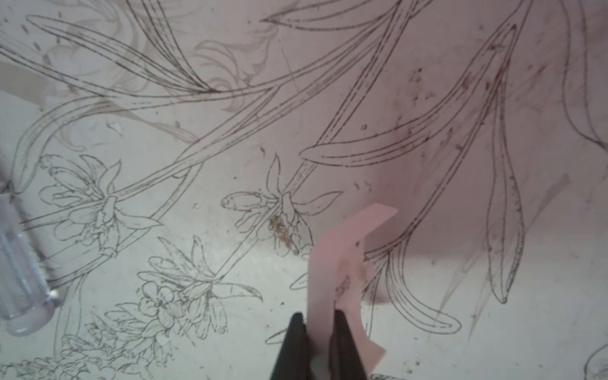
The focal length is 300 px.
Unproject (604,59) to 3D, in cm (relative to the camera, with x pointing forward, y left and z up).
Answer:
(8.7, -9.5, 3.8)

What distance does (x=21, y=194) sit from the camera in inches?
5.15

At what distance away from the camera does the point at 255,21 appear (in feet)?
0.318

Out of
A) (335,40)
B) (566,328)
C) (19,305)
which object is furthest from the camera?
(19,305)

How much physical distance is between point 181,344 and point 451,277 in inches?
4.80

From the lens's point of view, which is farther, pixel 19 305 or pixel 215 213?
pixel 19 305

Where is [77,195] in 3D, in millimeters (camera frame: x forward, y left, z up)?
(127, 93, -1)

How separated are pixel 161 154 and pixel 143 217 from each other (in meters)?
0.028

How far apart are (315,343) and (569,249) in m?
0.099

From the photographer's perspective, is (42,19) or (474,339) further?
(474,339)

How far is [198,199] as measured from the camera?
12.1 centimetres

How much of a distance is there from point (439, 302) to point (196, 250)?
0.101 m

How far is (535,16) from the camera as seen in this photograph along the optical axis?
0.086m

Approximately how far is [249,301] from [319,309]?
0.058 meters

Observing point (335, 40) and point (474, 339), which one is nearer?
point (335, 40)

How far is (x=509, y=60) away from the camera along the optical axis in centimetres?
9.1

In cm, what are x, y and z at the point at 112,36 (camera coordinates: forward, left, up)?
(10.5, 6.8, 5.2)

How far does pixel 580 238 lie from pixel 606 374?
0.060m

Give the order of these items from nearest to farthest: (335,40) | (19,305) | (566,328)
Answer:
(335,40) < (566,328) < (19,305)

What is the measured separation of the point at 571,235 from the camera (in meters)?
0.107

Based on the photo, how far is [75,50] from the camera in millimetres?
108

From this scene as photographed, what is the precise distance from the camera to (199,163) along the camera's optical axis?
0.381 feet

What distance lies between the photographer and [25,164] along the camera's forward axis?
126 millimetres
